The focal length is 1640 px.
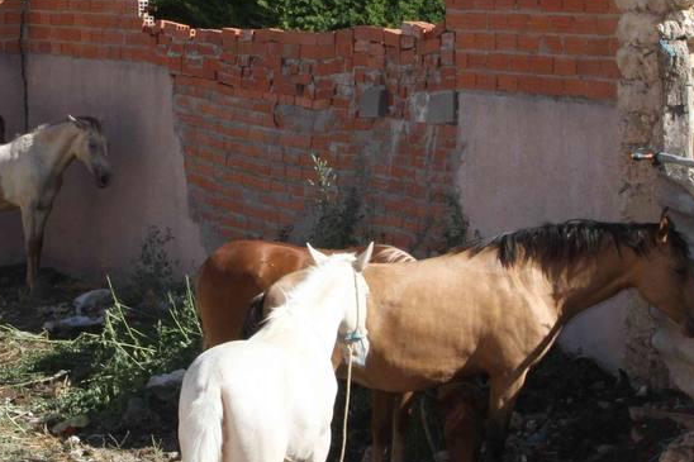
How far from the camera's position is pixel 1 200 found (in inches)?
503

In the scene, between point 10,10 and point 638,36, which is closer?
point 638,36

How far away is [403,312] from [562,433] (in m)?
1.17

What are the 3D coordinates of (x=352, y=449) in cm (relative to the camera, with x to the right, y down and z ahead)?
(3, 111, 838)

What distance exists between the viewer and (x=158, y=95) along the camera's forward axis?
12.3 meters

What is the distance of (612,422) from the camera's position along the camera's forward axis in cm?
772

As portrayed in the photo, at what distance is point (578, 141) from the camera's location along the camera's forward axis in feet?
26.5

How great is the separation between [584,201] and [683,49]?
3.41 feet

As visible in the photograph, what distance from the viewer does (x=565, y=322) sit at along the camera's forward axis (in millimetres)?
7458

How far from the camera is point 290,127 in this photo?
409 inches

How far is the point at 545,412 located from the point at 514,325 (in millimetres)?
966

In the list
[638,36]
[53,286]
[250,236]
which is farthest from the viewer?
[53,286]

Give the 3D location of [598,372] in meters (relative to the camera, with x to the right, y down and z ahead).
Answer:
(1.22, 0.69, 8.17)

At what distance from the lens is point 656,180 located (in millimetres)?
7552

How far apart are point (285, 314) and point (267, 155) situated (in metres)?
4.44

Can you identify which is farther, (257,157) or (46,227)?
(46,227)

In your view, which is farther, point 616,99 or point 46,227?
point 46,227

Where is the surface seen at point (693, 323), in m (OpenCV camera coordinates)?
(1.48, 0.40, 7.22)

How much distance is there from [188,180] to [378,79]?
8.83 ft

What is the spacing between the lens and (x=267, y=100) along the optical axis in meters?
10.7

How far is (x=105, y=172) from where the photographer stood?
12.4 meters

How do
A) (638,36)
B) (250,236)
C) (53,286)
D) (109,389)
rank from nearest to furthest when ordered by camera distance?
(638,36)
(109,389)
(250,236)
(53,286)

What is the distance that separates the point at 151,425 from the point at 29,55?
602 cm
